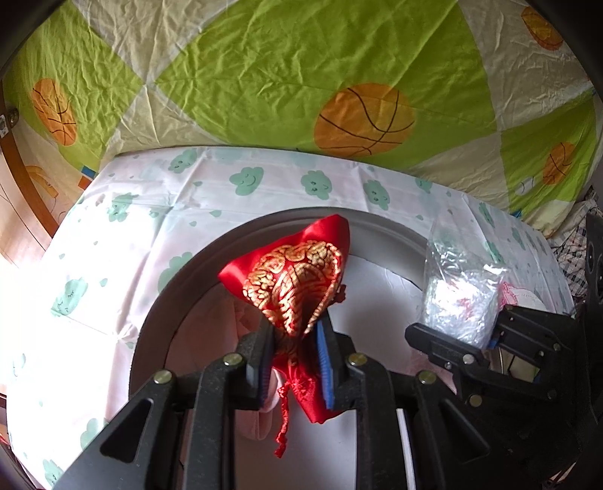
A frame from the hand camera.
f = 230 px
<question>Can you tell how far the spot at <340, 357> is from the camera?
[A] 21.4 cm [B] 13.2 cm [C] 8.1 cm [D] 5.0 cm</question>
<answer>[C]</answer>
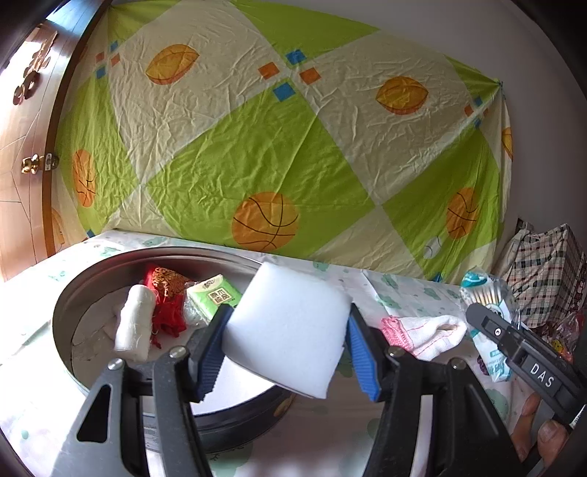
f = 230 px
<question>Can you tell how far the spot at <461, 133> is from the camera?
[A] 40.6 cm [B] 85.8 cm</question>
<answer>[A]</answer>
